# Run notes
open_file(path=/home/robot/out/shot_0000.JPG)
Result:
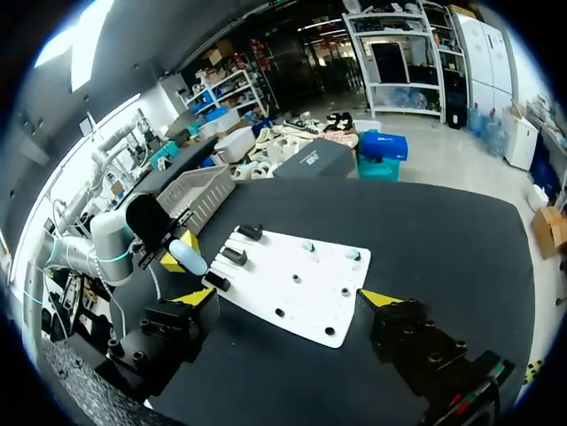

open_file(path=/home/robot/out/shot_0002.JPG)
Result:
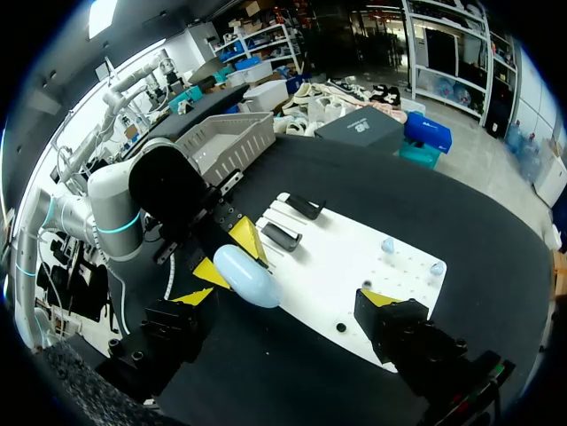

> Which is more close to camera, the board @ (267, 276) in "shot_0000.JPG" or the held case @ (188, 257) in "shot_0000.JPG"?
The held case
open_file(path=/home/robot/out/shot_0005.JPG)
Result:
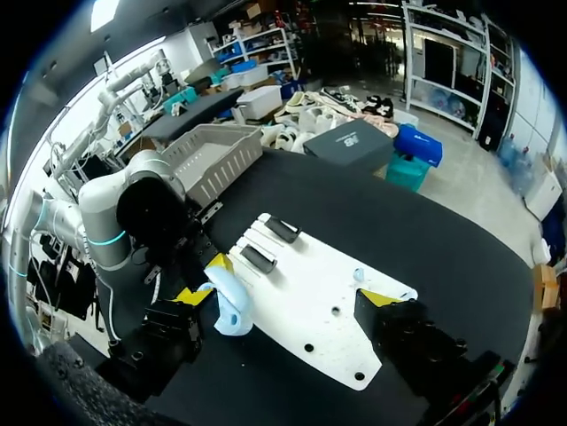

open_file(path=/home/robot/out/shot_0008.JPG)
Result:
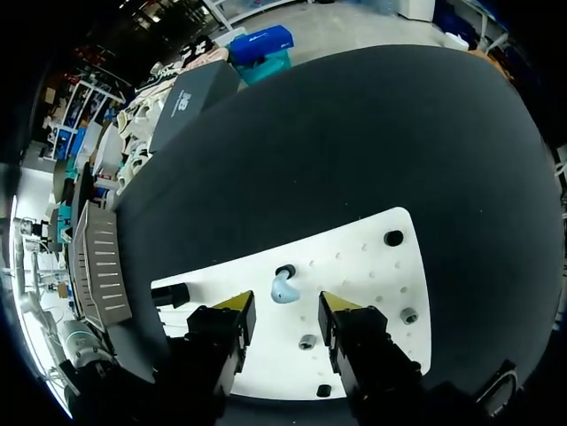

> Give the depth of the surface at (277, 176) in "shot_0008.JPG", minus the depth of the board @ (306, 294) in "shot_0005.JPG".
-0.090 m
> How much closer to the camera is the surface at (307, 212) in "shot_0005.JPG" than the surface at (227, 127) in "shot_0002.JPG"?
0.214 m
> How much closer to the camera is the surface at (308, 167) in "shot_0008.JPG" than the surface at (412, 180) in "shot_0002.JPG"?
0.130 m
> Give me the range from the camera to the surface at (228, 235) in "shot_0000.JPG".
0.435 m
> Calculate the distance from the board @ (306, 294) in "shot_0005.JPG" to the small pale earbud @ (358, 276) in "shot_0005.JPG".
0.078 m
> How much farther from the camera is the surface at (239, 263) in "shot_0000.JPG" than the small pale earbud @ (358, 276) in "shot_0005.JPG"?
0.120 m
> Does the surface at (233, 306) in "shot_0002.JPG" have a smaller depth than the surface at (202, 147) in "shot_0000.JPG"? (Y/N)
Y
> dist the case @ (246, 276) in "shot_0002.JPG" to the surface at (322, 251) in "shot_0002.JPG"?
0.167 m
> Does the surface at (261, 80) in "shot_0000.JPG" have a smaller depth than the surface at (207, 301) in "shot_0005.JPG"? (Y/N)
N
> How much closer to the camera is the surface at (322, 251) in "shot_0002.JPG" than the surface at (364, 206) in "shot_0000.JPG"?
0.094 m
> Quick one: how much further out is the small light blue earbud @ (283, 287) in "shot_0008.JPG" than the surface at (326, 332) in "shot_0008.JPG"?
0.021 m
